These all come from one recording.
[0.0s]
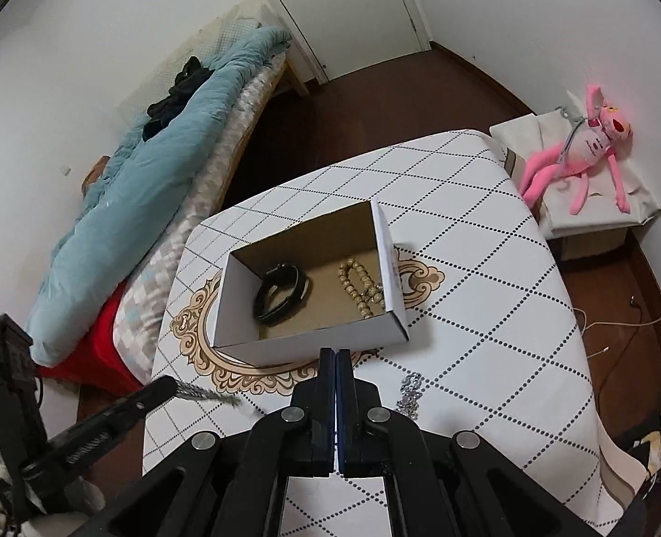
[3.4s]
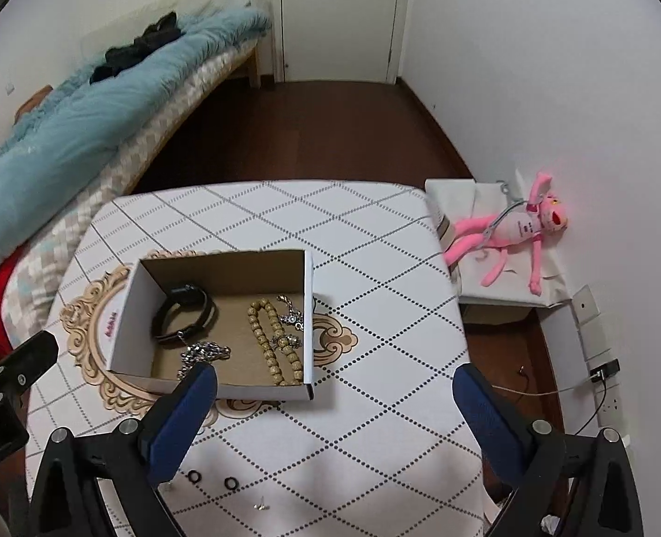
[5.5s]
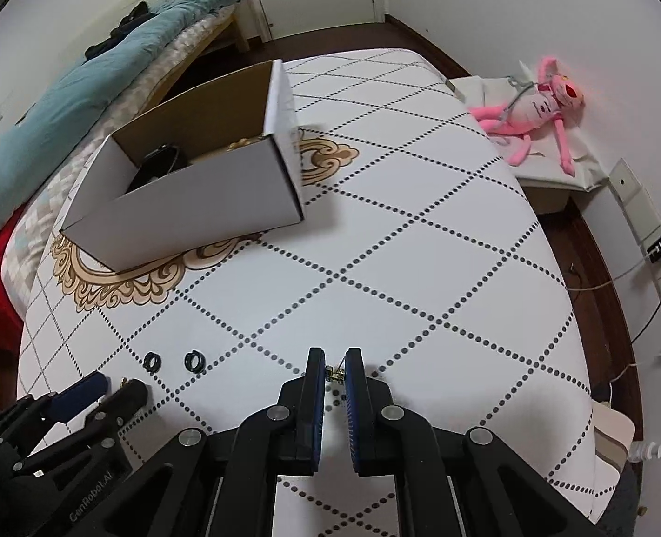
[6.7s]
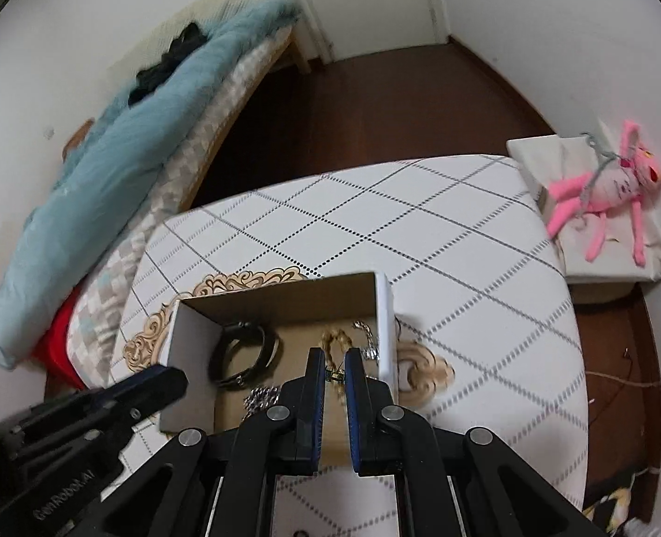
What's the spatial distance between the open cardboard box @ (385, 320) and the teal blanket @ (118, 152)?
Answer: 58.3 centimetres
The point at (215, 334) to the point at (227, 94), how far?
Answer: 82.1 centimetres
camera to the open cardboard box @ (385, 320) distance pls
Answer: 16.3 centimetres
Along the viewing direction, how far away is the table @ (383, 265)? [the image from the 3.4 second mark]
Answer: 33.1 centimetres
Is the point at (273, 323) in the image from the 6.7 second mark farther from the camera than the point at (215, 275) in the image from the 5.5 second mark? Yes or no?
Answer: yes
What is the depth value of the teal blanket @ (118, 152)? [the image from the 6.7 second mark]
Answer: 42.0 centimetres
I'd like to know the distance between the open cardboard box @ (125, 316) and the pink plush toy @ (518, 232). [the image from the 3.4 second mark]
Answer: 80.8 centimetres
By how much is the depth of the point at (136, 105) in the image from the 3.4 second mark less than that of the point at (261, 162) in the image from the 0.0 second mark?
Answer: 108.3 centimetres
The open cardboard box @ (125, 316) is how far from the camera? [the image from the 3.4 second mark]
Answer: 21.3 centimetres
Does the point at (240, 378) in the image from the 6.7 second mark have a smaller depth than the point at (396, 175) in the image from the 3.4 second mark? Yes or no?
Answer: yes
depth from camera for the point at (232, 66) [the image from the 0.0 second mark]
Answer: 102.5 centimetres
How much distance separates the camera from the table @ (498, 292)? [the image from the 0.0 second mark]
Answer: 23.5 centimetres
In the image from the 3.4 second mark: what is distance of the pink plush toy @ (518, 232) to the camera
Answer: 62.9 centimetres
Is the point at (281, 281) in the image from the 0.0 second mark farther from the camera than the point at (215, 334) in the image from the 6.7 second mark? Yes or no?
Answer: yes
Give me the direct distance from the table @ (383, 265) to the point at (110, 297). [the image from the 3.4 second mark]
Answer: 35.4 centimetres
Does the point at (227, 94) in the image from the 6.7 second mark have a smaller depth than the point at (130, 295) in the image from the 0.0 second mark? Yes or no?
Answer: no
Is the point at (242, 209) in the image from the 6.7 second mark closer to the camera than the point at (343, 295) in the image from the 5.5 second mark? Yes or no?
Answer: no
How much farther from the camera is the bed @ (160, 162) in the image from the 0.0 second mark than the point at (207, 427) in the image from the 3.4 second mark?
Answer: 34.6 centimetres
